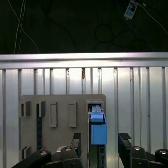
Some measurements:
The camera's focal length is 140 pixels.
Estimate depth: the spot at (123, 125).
about 33.4 cm
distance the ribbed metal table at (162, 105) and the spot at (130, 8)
about 108.9 cm
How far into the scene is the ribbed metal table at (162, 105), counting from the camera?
about 33.1 cm
